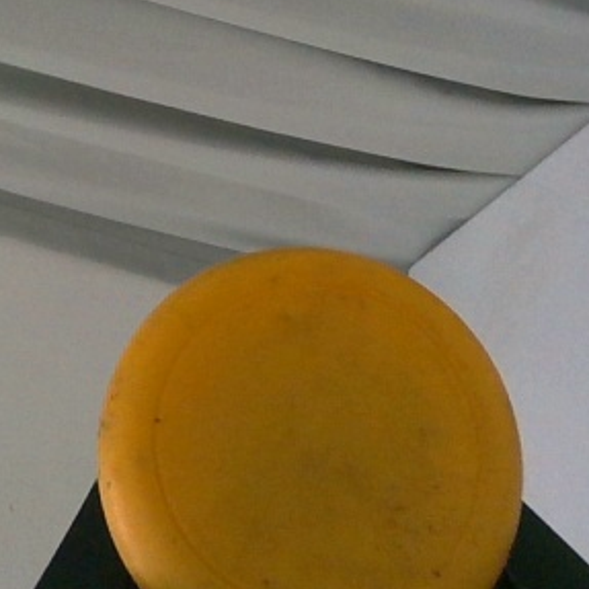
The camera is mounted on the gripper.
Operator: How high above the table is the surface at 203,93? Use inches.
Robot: 11.1 inches
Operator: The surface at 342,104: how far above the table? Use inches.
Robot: 7.0 inches
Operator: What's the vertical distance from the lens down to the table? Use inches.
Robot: 11.8 inches
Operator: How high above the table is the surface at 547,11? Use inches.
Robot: 3.8 inches
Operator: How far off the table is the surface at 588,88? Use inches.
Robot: 1.1 inches
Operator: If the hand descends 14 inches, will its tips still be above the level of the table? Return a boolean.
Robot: false
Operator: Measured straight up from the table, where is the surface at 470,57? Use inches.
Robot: 4.6 inches
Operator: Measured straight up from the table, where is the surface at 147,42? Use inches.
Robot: 13.0 inches
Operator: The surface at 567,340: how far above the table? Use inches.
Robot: 0.0 inches
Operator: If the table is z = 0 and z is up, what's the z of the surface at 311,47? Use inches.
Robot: 8.7 inches
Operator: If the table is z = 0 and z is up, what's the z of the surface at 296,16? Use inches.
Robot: 9.4 inches
